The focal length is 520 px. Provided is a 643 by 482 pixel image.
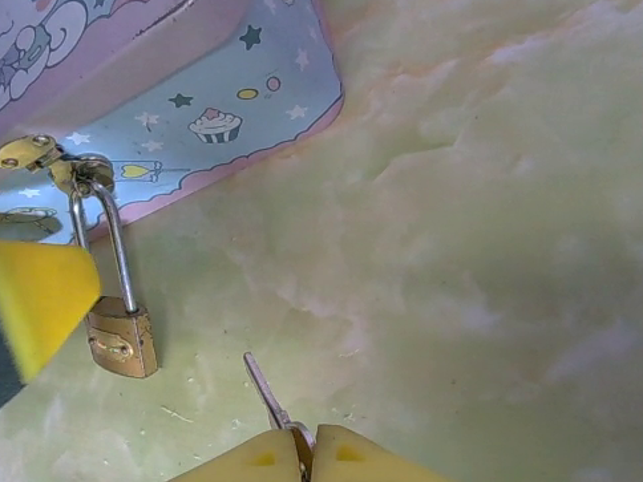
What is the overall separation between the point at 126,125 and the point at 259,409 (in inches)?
3.94

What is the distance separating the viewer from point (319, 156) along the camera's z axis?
0.597 feet

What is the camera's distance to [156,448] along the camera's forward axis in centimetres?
18.7

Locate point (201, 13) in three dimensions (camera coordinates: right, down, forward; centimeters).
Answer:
(-2.8, -5.3, 12.1)

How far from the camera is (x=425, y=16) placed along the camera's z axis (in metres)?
0.17

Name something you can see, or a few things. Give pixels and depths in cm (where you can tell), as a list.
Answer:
- padlock (121,337): 18.2 cm
- tin (133,43): 12.5 cm
- key (266,393)

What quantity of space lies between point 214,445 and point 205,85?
0.389 ft

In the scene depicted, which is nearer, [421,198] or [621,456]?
[621,456]

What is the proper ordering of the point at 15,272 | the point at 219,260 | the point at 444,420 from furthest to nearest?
the point at 219,260 → the point at 444,420 → the point at 15,272

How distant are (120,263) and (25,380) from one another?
66mm

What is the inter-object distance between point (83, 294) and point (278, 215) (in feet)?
0.24

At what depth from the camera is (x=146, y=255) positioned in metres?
0.21

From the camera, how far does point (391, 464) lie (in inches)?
3.00

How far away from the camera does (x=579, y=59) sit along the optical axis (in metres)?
0.15

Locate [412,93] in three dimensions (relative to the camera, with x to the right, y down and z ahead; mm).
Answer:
(29, -48, 170)

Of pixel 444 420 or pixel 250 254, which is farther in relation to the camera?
pixel 250 254

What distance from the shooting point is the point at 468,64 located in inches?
6.44

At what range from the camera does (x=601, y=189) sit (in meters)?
0.14
